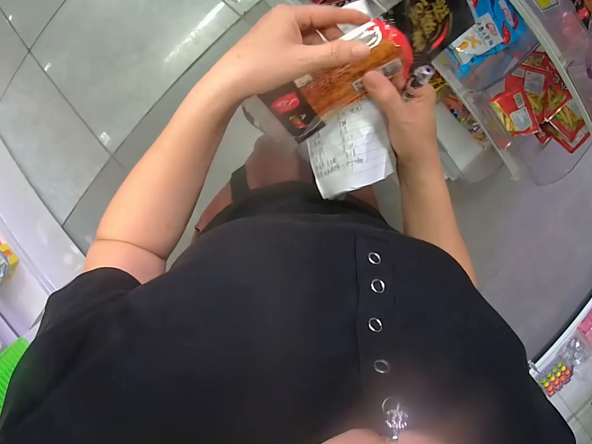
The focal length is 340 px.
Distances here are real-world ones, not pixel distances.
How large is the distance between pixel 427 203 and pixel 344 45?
0.621ft

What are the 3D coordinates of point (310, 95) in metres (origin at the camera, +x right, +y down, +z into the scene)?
(0.014, -0.112, 0.288)

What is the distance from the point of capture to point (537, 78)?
1.795 ft

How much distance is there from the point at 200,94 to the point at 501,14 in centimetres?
65.8

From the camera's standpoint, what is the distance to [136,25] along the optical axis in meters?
1.09

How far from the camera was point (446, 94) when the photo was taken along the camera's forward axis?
0.82 metres

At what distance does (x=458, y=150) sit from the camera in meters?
0.88

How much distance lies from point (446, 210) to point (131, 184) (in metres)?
0.32

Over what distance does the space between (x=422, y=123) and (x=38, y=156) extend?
1567 millimetres

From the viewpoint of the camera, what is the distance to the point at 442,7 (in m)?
0.25

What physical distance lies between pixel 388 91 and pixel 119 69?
1271 mm

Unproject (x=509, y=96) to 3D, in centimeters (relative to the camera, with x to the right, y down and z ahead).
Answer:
(46.4, -26.3, 59.1)

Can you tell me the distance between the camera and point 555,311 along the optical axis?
1663 mm

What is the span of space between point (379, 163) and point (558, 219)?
1.53 m

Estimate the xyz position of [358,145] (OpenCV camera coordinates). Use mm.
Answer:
(60, -72, 315)

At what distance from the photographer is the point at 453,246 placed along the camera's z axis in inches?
14.33

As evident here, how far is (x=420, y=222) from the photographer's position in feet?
1.19

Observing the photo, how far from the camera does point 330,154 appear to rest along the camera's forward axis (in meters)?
0.34
